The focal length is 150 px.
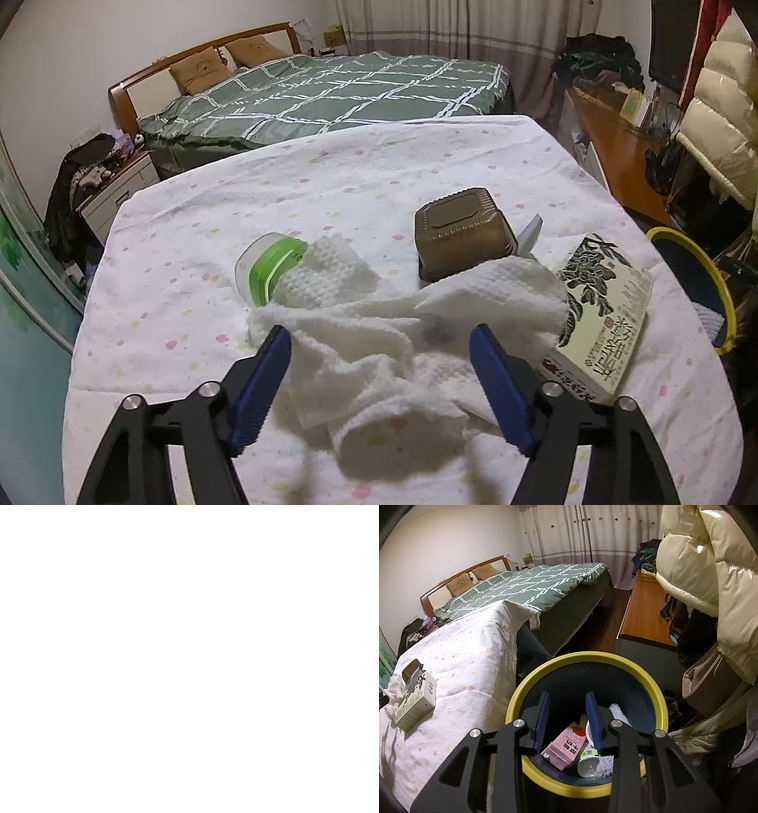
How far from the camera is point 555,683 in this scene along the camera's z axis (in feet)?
0.88

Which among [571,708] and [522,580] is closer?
[571,708]

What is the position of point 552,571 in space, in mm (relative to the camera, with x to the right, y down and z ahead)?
(-183, -1096, 1563)

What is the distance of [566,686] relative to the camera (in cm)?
28.0

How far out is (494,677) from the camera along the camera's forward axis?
0.680ft

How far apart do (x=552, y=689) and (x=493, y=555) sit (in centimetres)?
318.2

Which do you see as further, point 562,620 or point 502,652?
point 562,620

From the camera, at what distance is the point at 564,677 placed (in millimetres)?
272

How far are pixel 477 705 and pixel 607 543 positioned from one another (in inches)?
114.36

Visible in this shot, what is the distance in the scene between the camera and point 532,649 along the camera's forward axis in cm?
49.4

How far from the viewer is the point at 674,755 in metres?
0.05

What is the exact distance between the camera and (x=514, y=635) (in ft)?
1.29

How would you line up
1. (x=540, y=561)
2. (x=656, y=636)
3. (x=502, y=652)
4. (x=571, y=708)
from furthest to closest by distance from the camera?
(x=540, y=561) → (x=656, y=636) → (x=571, y=708) → (x=502, y=652)

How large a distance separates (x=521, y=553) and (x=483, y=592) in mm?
1903

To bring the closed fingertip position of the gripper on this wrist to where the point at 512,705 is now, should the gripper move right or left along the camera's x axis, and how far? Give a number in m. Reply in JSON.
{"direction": "left", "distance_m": 0.082}

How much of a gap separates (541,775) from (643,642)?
495mm

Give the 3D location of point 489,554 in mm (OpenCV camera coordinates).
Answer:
(-1537, -2088, 2006)

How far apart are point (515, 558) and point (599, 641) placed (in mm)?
2827

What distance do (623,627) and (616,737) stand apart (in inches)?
20.70

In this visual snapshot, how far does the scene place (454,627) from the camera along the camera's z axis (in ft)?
1.09

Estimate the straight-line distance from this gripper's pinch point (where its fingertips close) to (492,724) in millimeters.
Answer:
116

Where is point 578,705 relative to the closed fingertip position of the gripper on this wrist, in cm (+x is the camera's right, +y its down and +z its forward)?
(2.3, 6.5, 18.2)

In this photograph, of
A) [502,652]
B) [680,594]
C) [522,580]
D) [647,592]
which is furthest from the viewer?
[522,580]

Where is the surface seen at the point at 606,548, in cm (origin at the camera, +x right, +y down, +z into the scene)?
(71.6, -201.1, 200.4)

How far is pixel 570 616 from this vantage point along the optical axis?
3.422 ft

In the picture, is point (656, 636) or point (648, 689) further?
point (656, 636)

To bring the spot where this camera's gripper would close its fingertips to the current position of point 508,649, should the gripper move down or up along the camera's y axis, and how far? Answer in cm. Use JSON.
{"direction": "up", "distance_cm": 6.2}
